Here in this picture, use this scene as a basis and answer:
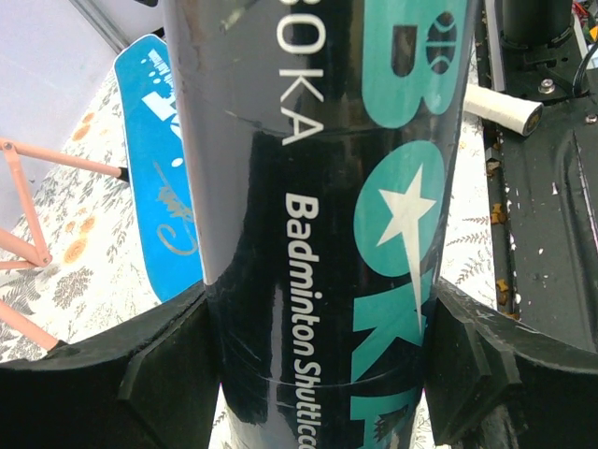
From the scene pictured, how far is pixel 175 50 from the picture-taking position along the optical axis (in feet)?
0.251

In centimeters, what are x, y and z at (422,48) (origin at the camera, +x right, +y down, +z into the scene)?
(2.1, -3.0, 6.6)

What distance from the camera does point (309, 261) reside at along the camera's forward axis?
80 mm

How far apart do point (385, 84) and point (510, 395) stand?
6.1 centimetres

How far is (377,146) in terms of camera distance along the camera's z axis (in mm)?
70

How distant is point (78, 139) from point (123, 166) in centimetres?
17.9

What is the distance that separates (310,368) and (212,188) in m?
0.045

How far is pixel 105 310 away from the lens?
47.6 centimetres

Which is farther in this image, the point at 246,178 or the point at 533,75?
the point at 533,75

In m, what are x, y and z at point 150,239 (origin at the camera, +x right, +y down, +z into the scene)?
(-0.169, 0.018, 0.477)

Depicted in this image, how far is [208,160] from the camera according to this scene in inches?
3.15

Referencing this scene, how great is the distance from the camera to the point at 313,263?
0.080 meters

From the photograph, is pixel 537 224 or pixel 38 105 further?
pixel 38 105

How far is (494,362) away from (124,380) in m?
0.071

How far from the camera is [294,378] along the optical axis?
93mm

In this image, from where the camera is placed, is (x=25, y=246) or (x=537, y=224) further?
(x=25, y=246)

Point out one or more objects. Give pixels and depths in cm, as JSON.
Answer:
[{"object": "black tube", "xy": [329, 187], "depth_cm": 7.3}]

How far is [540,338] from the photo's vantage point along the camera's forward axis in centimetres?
8.3
